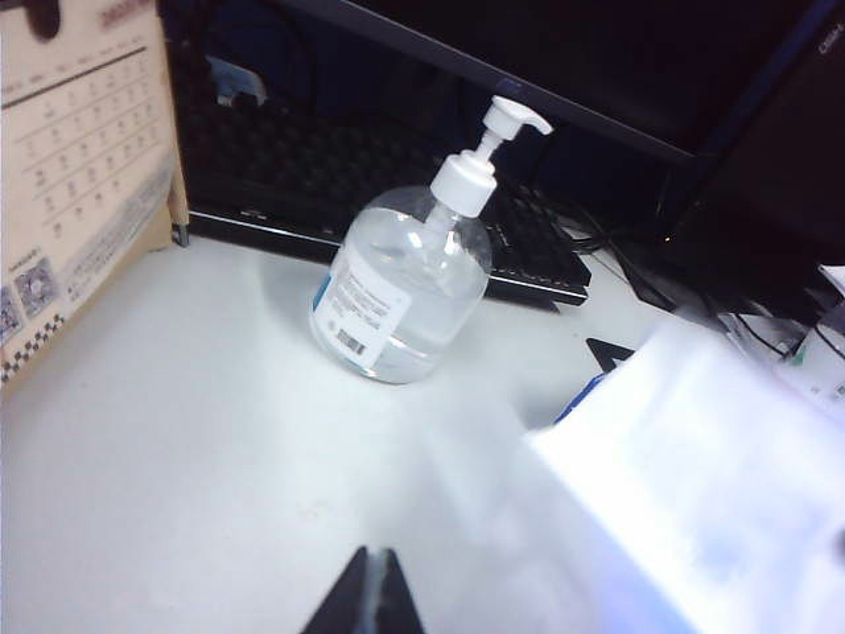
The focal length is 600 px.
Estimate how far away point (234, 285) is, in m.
0.352
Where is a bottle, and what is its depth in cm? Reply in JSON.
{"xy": [403, 292], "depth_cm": 31.0}
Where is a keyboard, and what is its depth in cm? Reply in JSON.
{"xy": [317, 165], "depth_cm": 42.9}
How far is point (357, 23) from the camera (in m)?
0.388
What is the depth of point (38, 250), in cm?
22.4
